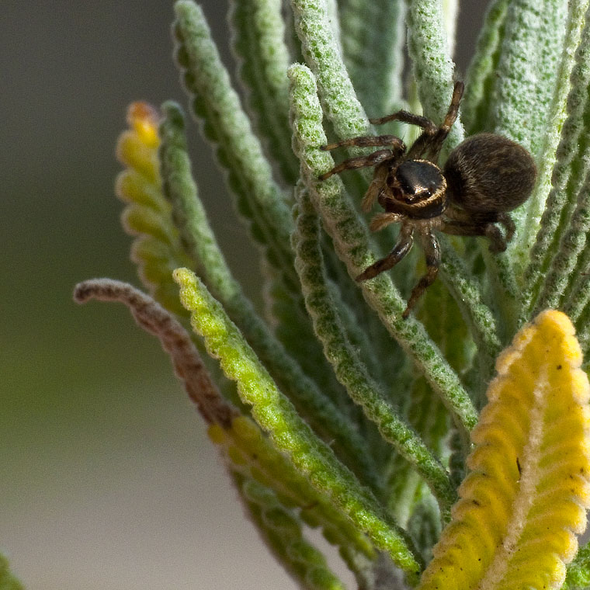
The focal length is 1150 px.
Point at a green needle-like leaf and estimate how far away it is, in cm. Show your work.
Pixel: (243, 307)
Opposite edges: (159, 130), (376, 487)
Apparent size = sqrt((376 - 159)^2 + (487 - 130)^2) = 418 px
Real size ≈ 1.5 cm
Depth = focal length * real size / apparent size = 1150 * 1.5 / 418 = 4.1 cm
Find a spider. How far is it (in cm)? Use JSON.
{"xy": [440, 191], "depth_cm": 4.5}
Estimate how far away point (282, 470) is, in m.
0.04
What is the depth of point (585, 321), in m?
0.04
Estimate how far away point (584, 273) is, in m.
0.04
